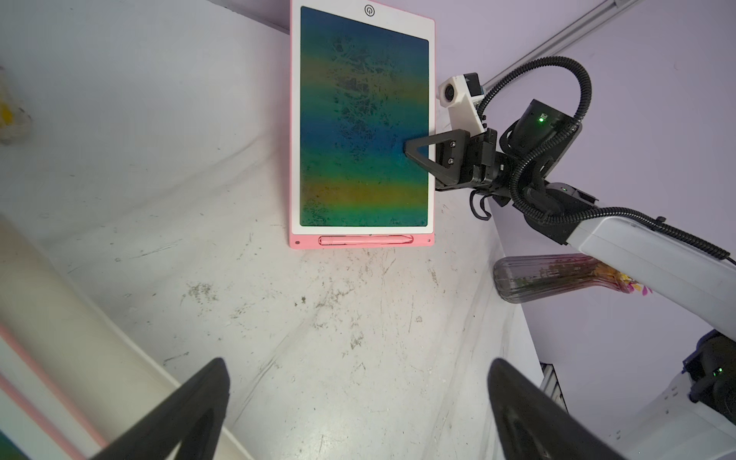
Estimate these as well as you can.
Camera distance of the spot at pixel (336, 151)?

~11.6 inches

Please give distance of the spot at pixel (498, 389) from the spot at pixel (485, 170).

~11.3 inches

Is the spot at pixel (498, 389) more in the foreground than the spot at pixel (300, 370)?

yes

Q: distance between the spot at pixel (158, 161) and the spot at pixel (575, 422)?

~12.0 inches

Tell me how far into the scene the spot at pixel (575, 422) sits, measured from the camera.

~2.6 inches

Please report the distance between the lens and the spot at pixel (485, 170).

~12.9 inches

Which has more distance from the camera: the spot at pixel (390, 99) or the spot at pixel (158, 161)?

the spot at pixel (390, 99)

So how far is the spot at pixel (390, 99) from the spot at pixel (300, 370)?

~12.1 inches

